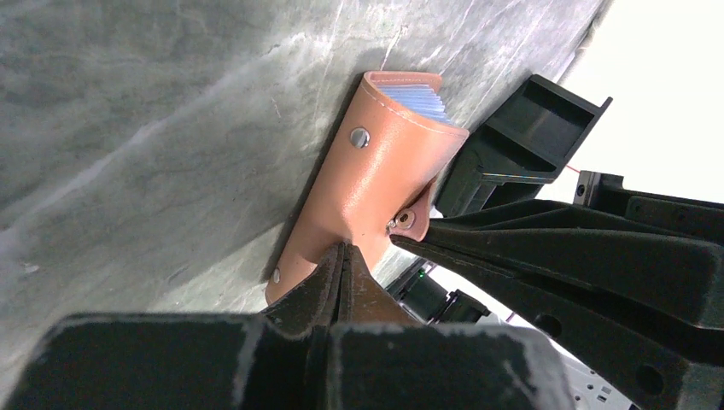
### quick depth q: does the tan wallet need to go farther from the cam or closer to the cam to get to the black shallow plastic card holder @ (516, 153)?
Farther

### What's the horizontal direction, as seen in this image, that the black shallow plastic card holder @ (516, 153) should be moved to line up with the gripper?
Left

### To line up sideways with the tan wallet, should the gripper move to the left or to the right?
Right

